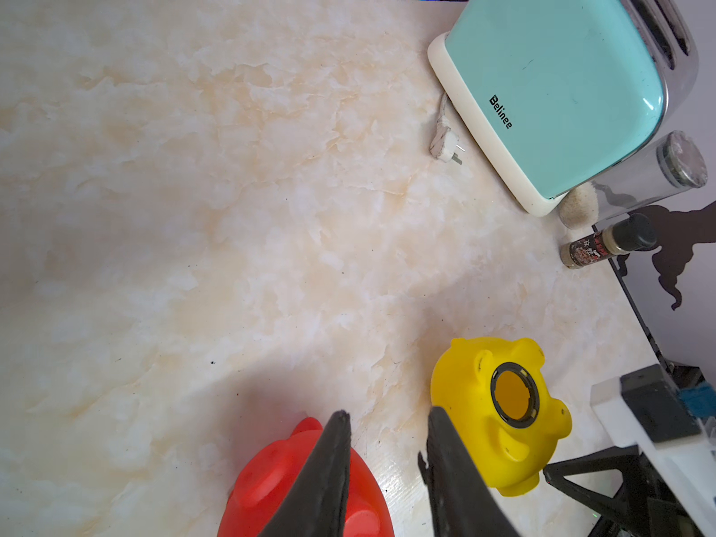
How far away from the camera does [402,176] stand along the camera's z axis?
1.198 ft

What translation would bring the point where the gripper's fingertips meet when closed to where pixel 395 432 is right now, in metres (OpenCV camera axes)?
(0.029, 0.103, 0.200)

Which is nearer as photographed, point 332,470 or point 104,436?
point 332,470

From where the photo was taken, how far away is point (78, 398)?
0.23 m

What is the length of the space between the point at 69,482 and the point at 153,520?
0.193 feet

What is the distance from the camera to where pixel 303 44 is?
360 mm

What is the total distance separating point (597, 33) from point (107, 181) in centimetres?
45.7

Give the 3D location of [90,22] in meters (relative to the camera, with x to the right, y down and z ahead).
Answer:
(-0.243, -0.210, 0.291)

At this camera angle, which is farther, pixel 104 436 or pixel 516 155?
pixel 516 155

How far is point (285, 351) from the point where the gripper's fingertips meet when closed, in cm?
20.0

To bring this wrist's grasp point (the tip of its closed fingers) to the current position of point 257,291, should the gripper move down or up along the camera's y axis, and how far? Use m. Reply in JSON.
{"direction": "up", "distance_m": 0.028}

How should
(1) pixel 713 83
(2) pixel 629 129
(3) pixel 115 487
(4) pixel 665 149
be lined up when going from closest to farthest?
(3) pixel 115 487
(2) pixel 629 129
(4) pixel 665 149
(1) pixel 713 83

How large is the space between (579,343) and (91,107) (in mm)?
597

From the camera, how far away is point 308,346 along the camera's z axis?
0.948 ft

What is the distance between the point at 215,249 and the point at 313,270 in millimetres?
89

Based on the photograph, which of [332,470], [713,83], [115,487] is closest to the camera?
[332,470]

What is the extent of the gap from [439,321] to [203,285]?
0.24m

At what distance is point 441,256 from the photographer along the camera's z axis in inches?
14.05

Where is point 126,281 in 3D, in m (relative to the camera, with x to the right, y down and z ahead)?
(-0.182, 0.009, 0.257)

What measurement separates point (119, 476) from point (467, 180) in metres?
0.44

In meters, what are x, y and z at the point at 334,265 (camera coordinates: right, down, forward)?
(-0.022, -0.004, 0.313)

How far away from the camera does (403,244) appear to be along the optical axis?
13.58 inches

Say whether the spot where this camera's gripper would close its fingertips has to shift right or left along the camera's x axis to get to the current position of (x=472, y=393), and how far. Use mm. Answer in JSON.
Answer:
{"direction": "right", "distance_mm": 81}

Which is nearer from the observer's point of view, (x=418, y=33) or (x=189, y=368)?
(x=189, y=368)

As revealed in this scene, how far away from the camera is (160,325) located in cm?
25.8

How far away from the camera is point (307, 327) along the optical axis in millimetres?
292

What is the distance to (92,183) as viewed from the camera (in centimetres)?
26.5
